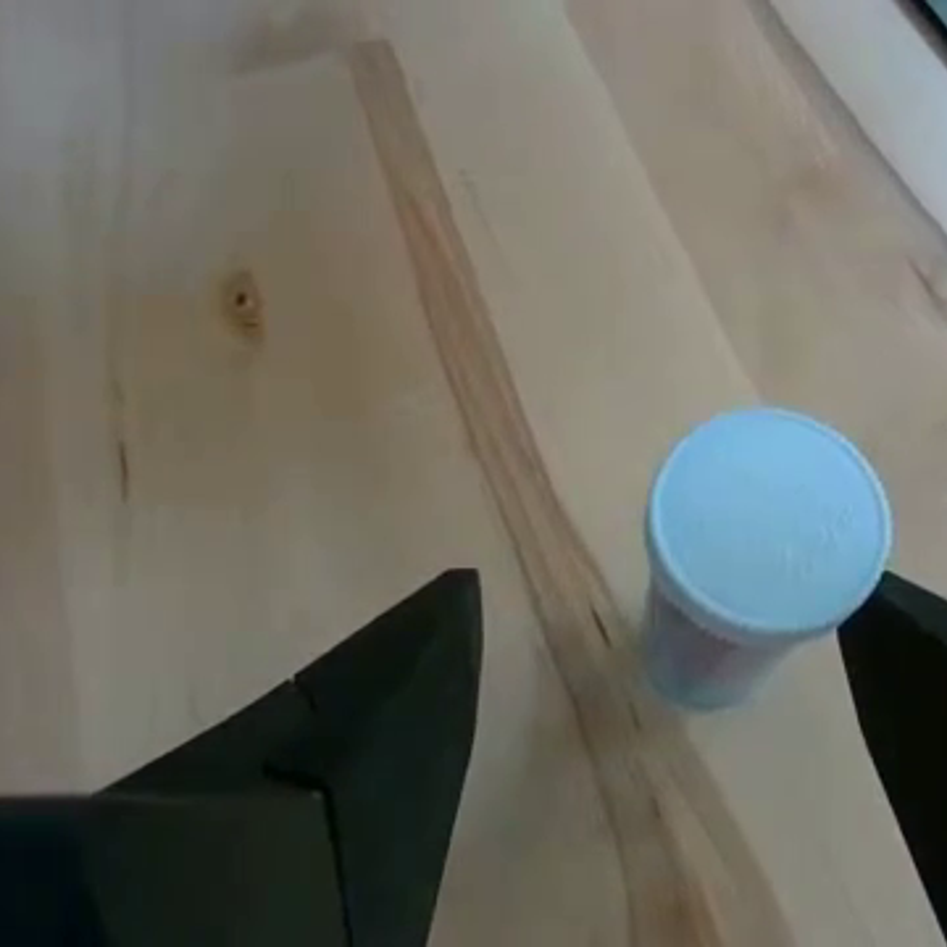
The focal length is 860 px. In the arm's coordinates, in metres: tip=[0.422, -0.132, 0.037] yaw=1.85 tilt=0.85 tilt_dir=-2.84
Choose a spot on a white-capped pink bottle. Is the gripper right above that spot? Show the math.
White-capped pink bottle: pixel (764, 548)
Where the gripper would land: (680, 611)
Gap right in the picture ≈ 0.007 m
Gap up in the picture ≈ 0.000 m
Picture right, in the arm's axes = (cos(yaw), sin(yaw)) = (cos(1.85), sin(1.85)) = (-0.276, 0.961)
Picture up, in the arm's axes = (-sin(yaw), cos(yaw)) = (-0.961, -0.276)
Move = gap right × picture right + gap up × picture up = 0.007 × (-0.276, 0.961) + 0.000 × (-0.961, -0.276) = (-0.002, 0.007) m
New position = tip + move = (0.422, -0.132) + (-0.002, 0.007) = (0.420, -0.125) m
Length of the move = √((-0.002)² + 0.007²) = 0.007 m
Lined up (within 0.02 m)? 0.007 < 0.02, so yes
